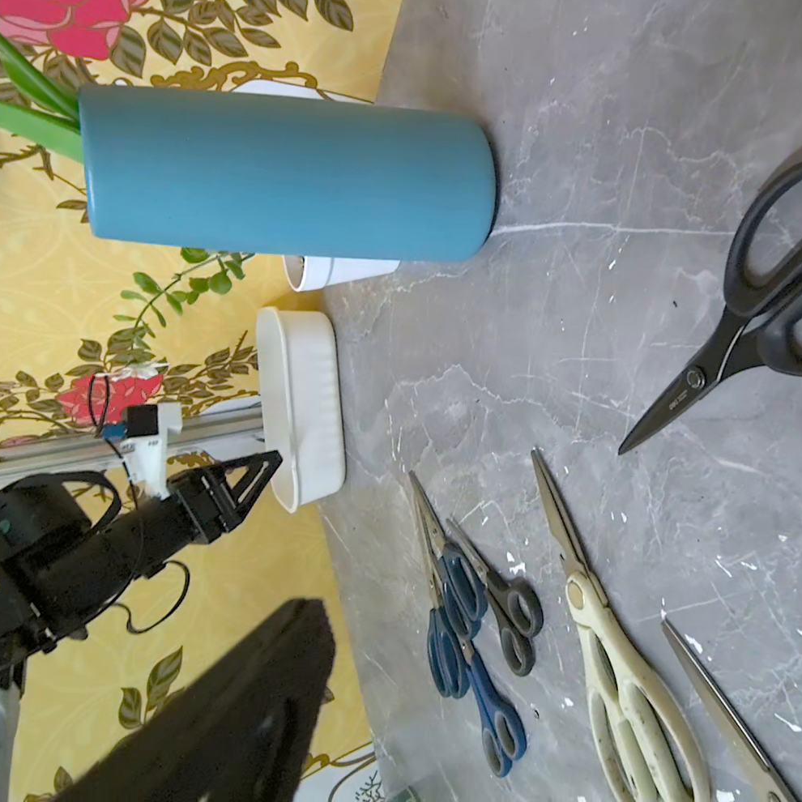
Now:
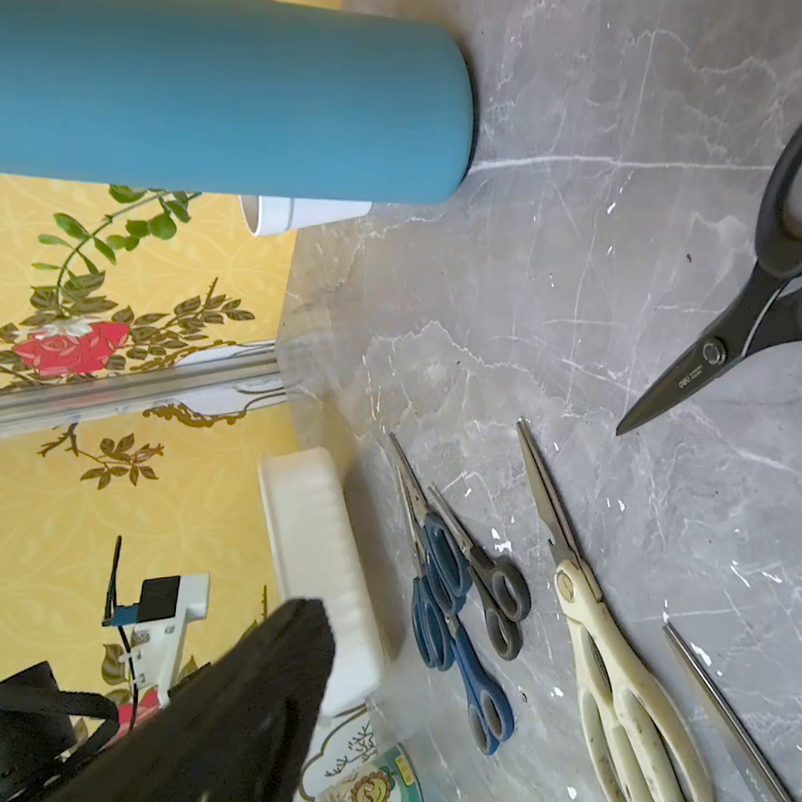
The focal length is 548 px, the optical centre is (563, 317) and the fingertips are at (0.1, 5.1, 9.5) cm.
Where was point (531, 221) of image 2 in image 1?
[545, 276]
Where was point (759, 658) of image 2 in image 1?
[741, 639]
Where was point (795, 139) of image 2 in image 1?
[750, 212]
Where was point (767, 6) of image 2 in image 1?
[727, 114]
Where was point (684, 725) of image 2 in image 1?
[681, 713]
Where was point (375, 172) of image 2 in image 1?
[413, 236]
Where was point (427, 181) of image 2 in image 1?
[455, 242]
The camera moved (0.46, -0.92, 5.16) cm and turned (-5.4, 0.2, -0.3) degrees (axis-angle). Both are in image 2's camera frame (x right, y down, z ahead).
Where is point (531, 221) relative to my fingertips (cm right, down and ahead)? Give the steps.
Match in image 1: (545, 276)
Lens distortion: small
Without the rotation = (545, 276) rotated by (5.4, -0.2, 0.3) degrees = (543, 223)
Disparity in x = 543 - 531 = 12 px
Pixels from centre = 543 - 563 = -20 px
Depth = (focal length * move right - pixels from centre * move ahead) / disparity = (548 * 0.46 - (-20) * 5.16) / 12 = (252.08 - (-103.2)) / 12 = 355.28 / 12 = 29.6 cm
Right of the camera ~ -1.7 cm
Down from the camera ~ -4.8 cm
Offset = (right, down, depth) - fingertips = (-1.7, -4.8, 29.6) - (0.1, 5.1, 9.5) = (-1.8, -9.9, 20.1) cm
Is that point where the fingertips would close? no
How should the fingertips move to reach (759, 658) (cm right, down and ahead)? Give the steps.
Match in image 1: (741, 639)
Lens distortion: small
Without the rotation = (741, 639) rotated by (5.4, -0.2, 0.3) degrees = (729, 574)
Disparity in y = 574 - 658 = -84 px
Pixels from centre = 574 - 317 = 257 px
Depth = (focal length * move down - pixels from centre * move ahead) / disparity = (548 * (-0.92) - 257 * 5.16) / (-84) = (-504.16 - 1326.12) / (-84) = -1830.28 / (-84) = 21.8 cm
Right of the camera ~ 7.8 cm
Down from the camera ~ 12.7 cm
Offset = (right, down, depth) - fingertips = (7.8, 12.7, 21.8) - (0.1, 5.1, 9.5) = (7.7, 7.6, 12.3) cm
Is that point where the fingertips would close? no
